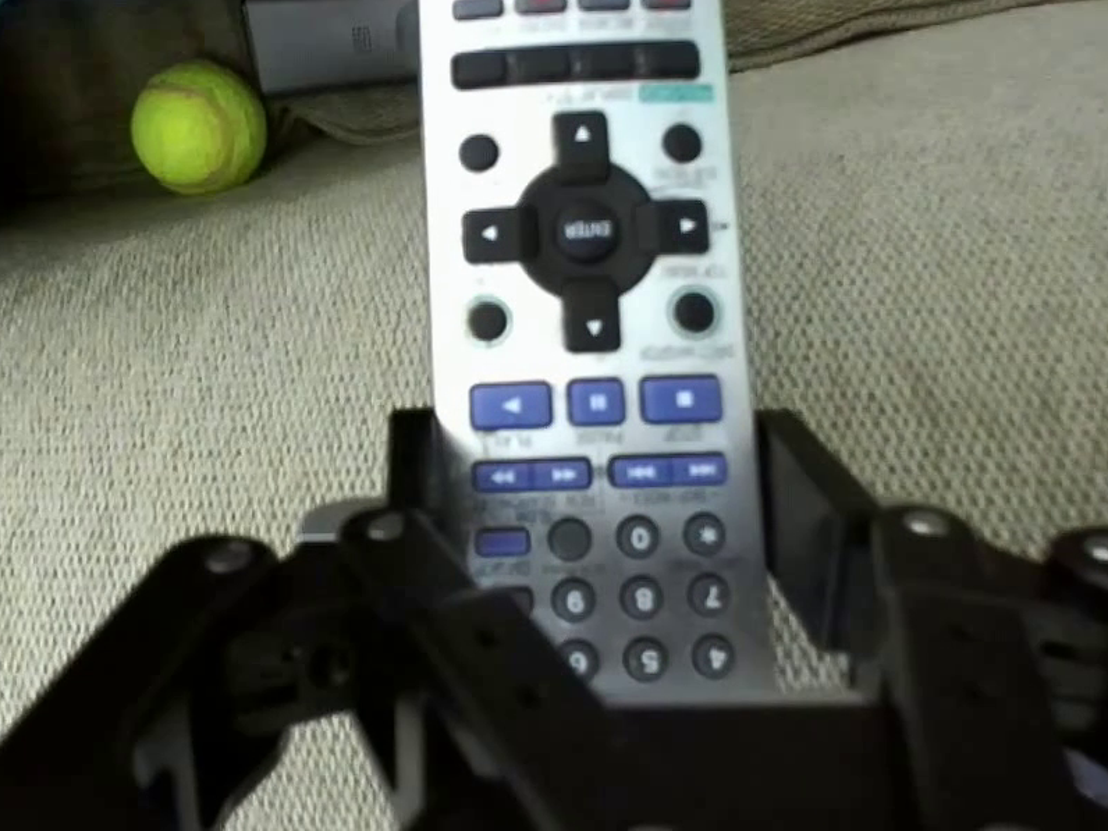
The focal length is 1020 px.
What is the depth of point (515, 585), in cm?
16.3
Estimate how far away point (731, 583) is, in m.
0.161
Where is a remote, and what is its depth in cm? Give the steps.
Position in the image: (588, 304)
Edge pixels: (428, 276), (738, 251)
Span in the image = √((738 - 428)² + (276 - 251)²) = 311 px
Physical span ≈ 5.1 cm
Distance = focal length · physical span / span in the image = 1020 · 5.1 / 311 = 16.7 cm
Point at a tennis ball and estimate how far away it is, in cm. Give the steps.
Position in the image: (198, 109)
Edge pixels: (132, 128), (266, 128)
Span in the image = 266 - 132 = 134 px
Physical span ≈ 6.2 cm
Distance = focal length · physical span / span in the image = 1020 · 6.2 / 134 = 47.2 cm
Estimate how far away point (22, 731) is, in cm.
8.9
